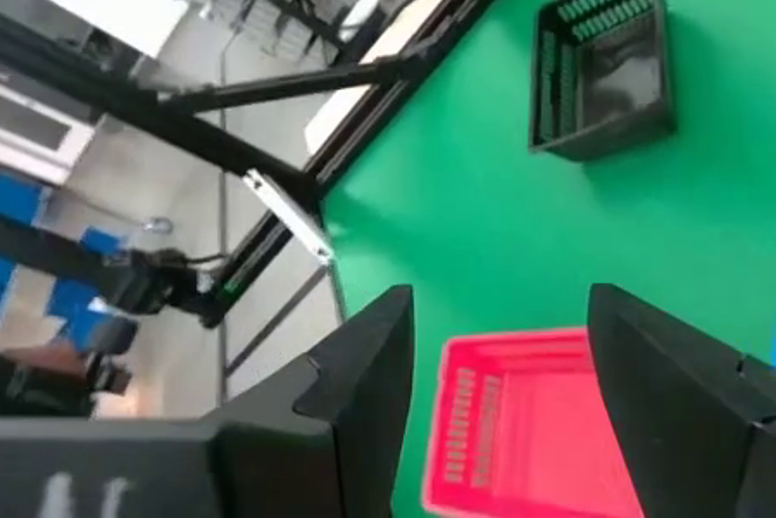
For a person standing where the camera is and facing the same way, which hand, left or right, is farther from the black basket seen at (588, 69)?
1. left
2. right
1
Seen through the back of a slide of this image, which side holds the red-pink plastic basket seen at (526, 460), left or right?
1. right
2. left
2
